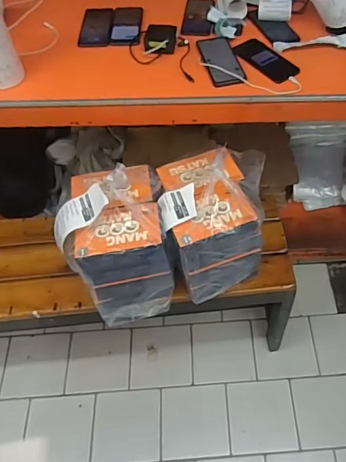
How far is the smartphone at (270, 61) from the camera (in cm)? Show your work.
Edge pixels: (243, 42), (293, 77)
True size across the view ≈ 14.2 cm
Apparent size = √((293 − 243)² + (77 − 42)²) = 61 px
Focal length ≈ 430 px
Depth = focal length × true size ÷ apparent size = 430 × 14.2 ÷ 61 = 100.1 cm
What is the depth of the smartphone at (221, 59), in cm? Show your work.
Edge pixels: (209, 38), (231, 85)
True size across the view ≈ 11.9 cm
Apparent size = √((231 − 209)² + (85 − 38)²) = 52 px
Depth = focal length × true size ÷ apparent size = 430 × 11.9 ÷ 52 = 98.4 cm
